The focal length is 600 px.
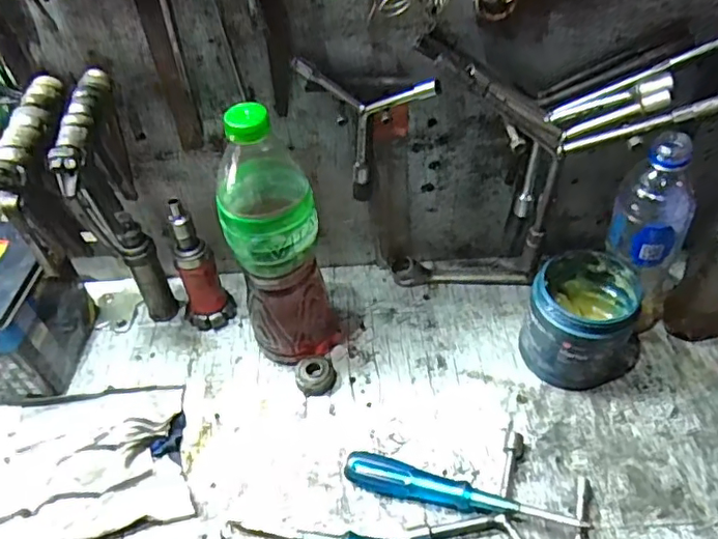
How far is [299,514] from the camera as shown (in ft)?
1.636

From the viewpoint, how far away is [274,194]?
522 mm

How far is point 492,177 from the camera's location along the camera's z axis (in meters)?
0.599

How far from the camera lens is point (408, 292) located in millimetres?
656

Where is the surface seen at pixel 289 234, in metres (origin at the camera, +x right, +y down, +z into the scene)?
(-0.054, -0.027, 0.467)

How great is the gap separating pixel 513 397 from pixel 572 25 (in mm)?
328

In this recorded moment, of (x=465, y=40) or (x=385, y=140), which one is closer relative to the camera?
(x=465, y=40)

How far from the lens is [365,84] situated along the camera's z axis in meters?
0.494

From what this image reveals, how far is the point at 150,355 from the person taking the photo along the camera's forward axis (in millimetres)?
617

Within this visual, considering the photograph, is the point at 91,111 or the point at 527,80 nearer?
the point at 91,111

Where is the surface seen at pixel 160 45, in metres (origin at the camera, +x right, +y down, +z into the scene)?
(-0.153, -0.172, 0.459)

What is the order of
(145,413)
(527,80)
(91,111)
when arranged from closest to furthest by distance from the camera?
(91,111), (527,80), (145,413)

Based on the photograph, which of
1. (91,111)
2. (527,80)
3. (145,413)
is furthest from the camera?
(145,413)

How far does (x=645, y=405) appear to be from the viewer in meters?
0.553

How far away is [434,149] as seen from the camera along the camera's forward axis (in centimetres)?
56.9

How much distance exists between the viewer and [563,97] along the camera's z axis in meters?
0.503

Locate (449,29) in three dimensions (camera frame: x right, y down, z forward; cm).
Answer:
(7.0, -18.6, 46.3)

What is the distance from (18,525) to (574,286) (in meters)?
0.540

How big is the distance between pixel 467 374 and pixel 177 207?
317 millimetres

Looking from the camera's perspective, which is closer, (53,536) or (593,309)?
(53,536)

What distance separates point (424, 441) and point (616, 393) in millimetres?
189

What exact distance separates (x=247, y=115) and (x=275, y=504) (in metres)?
0.319

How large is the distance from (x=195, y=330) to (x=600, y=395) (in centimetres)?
41.0
